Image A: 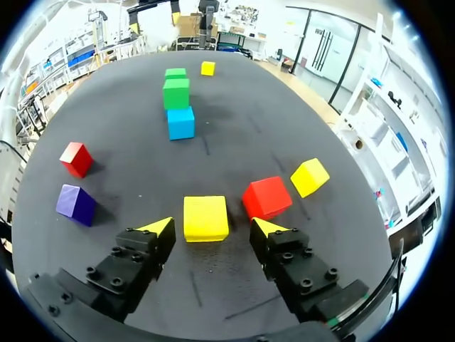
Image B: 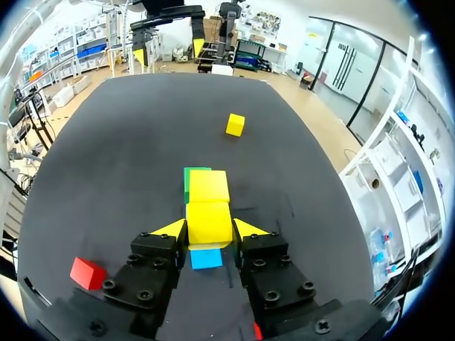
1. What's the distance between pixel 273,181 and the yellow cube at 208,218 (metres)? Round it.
0.18
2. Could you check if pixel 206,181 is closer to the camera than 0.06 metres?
no
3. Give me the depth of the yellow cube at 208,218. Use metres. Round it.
0.10
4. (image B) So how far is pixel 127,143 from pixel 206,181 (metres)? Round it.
0.21
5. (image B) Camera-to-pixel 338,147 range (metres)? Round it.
1.91
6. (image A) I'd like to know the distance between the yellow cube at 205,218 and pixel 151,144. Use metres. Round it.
0.12
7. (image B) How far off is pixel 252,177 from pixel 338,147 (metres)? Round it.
2.35
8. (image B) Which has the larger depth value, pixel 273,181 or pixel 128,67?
pixel 128,67
